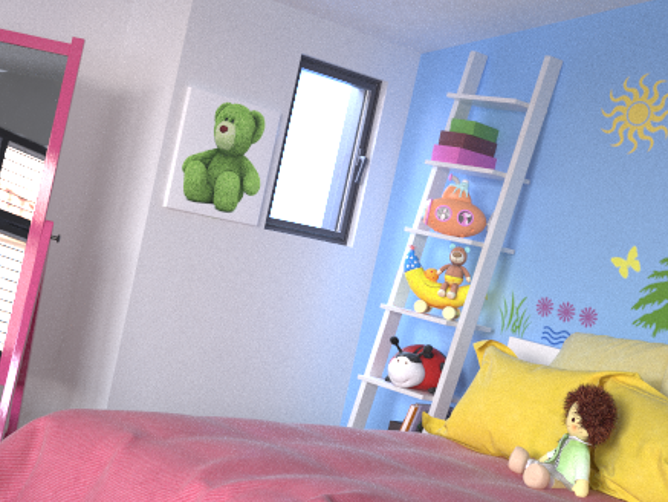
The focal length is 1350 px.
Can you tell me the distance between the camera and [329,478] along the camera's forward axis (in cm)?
321

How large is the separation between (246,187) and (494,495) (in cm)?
193

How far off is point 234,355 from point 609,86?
5.64ft

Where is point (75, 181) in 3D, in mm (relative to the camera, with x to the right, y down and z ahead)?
(-968, -261, 5026)

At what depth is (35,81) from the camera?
4322 mm

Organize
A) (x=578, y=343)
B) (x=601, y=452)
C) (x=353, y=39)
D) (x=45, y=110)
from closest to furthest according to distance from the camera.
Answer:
(x=601, y=452) → (x=45, y=110) → (x=578, y=343) → (x=353, y=39)

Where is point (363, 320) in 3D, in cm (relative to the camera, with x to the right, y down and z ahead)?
(12, 29, 568)

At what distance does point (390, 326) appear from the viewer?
5260mm

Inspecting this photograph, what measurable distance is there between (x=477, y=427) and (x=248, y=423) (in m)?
0.84

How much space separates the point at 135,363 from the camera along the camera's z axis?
4.89 m

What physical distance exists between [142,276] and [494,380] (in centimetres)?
134

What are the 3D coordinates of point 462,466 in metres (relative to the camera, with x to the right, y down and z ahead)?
(0.36, 0.61, 3.87)

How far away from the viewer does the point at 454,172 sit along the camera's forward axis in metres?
5.37

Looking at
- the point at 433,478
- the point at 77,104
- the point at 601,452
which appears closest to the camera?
the point at 433,478

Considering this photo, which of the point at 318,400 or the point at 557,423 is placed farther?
the point at 318,400

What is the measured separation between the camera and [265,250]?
5.24m

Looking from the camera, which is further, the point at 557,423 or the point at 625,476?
the point at 557,423

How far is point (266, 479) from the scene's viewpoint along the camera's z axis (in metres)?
3.12

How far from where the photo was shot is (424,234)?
203 inches

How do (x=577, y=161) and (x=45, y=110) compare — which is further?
(x=577, y=161)

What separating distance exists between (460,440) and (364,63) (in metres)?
1.76

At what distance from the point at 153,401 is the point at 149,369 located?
128mm

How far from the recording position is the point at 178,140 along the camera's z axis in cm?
486
